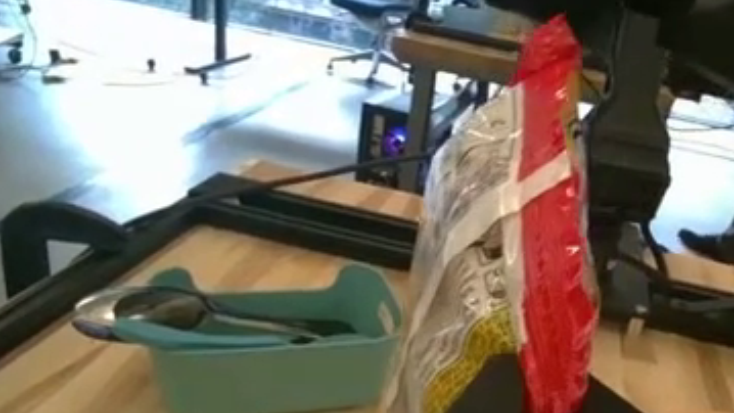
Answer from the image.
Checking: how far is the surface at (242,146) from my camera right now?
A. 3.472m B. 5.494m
A.
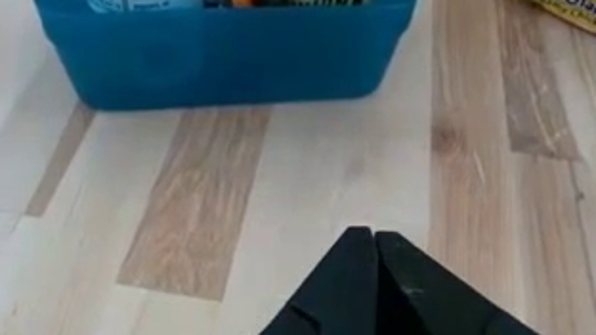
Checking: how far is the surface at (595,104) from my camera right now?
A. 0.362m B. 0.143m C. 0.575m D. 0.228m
A.
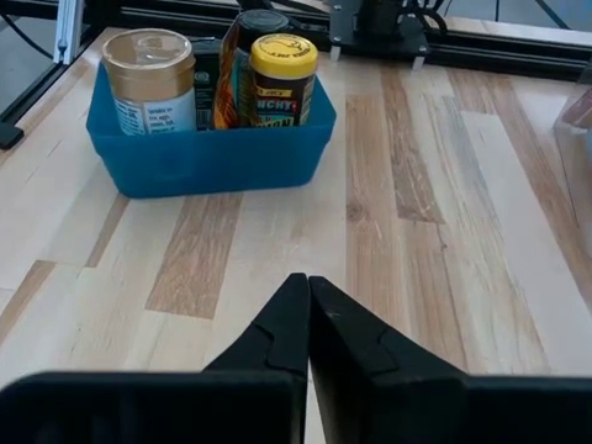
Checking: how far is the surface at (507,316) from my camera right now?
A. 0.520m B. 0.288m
B.
